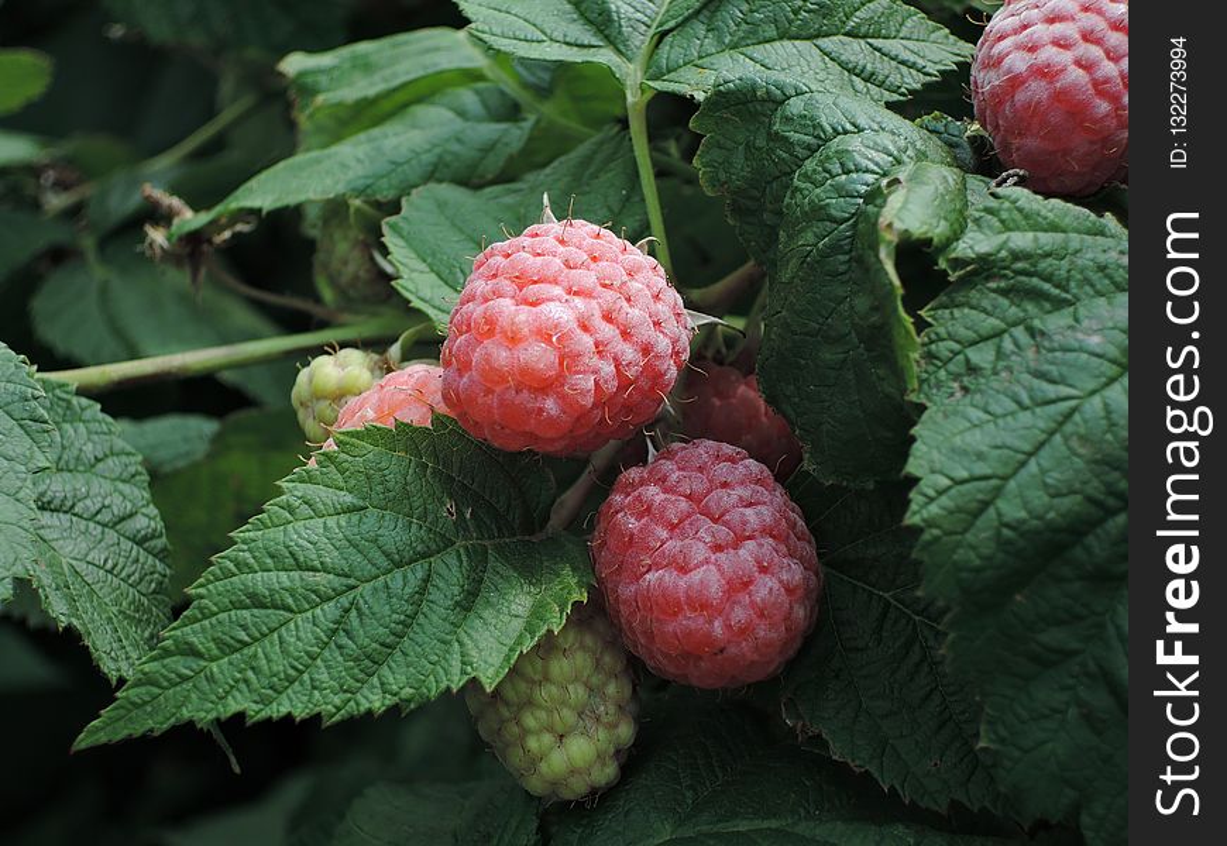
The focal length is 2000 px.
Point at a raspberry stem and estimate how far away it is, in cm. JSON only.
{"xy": [229, 354], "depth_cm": 22.9}
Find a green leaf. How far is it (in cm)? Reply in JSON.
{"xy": [365, 587], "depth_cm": 17.5}
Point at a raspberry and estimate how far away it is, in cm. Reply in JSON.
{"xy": [705, 567], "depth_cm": 17.4}
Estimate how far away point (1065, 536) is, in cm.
15.7
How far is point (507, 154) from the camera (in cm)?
22.5
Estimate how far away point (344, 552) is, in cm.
17.5
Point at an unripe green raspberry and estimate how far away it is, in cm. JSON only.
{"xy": [563, 709], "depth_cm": 17.7}
